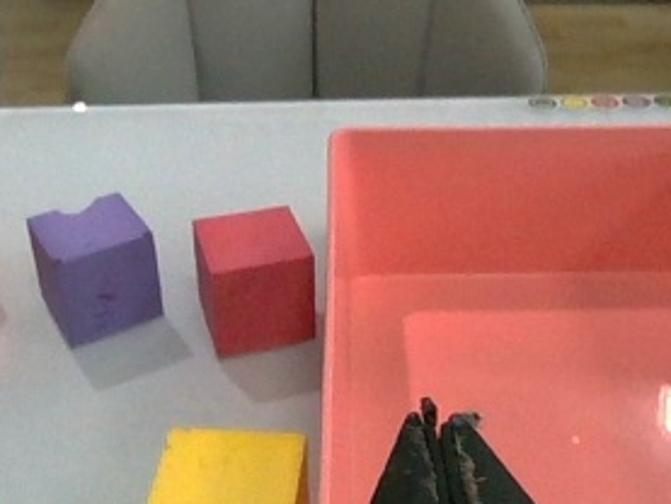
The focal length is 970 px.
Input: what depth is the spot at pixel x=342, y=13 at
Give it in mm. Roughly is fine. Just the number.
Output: 1034
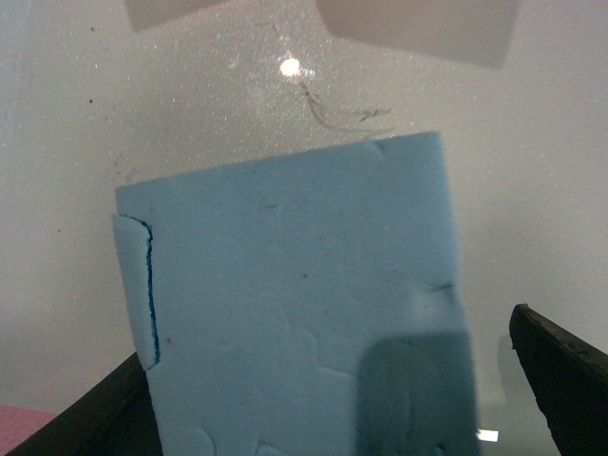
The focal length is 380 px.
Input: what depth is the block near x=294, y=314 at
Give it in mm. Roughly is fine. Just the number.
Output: 64
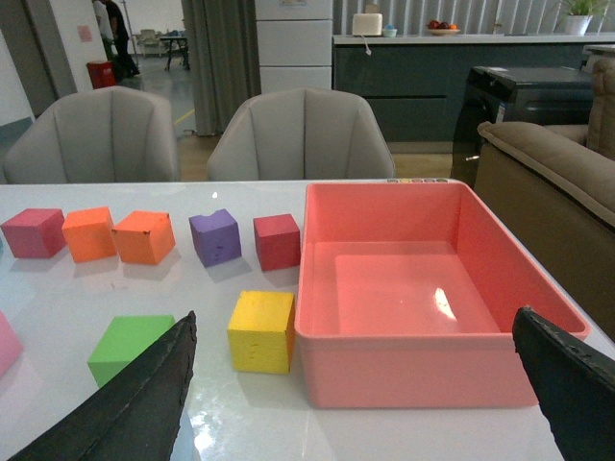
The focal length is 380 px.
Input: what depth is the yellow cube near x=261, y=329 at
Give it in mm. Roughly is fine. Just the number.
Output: 376
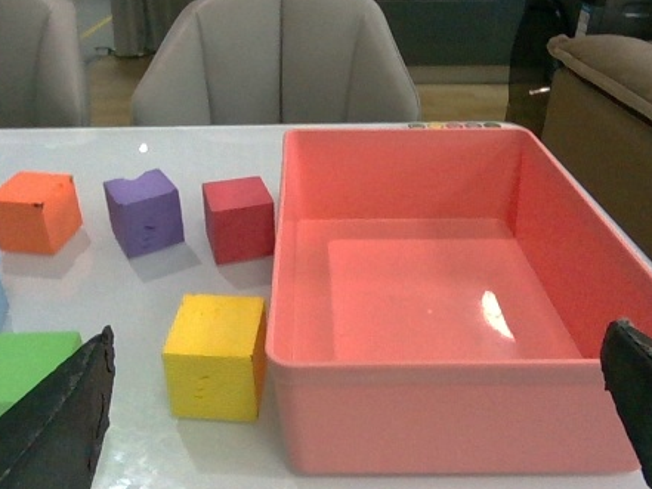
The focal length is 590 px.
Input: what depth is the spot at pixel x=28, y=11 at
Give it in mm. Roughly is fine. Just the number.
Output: 971
